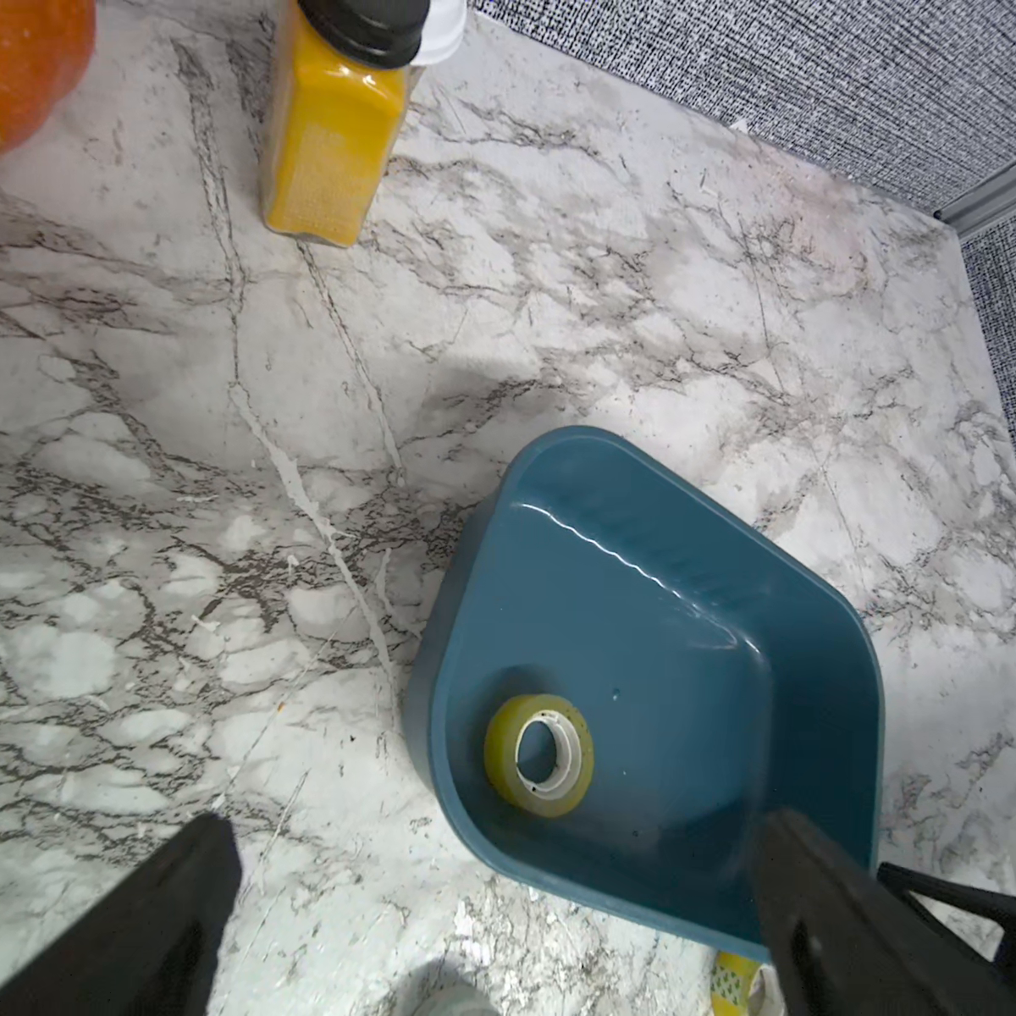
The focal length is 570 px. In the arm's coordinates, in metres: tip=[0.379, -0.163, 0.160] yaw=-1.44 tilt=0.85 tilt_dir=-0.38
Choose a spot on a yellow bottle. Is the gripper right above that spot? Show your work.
Yellow bottle: at (346, 44)
Where the gripper would land: (301, 746)
Error right in the picture ≈ -0.022 m, ignoring height (the point only appears right of the landing spot because of the viewpoint)
Error up in the picture ≈ 0.204 m
Picture right, in the arm's axes = (cos(yaw), sin(yaw)) = (cos(-1.44), sin(-1.44)) = (0.130, -0.991)
Picture up, in the arm's axes = (-sin(yaw), cos(yaw)) = (0.991, 0.130)
Move = error right × picture right + error up × picture up = -0.022 × (0.130, -0.991) + 0.204 × (0.991, 0.130) = (0.199, 0.048) m
New position = tip + move = (0.379, -0.163) + (0.199, 0.048) = (0.578, -0.115) m
Distance to move = √(0.199² + 0.048²) = 0.205 m
Lined up (within 0.02 m)? 0.205 ≥ 0.02, so no
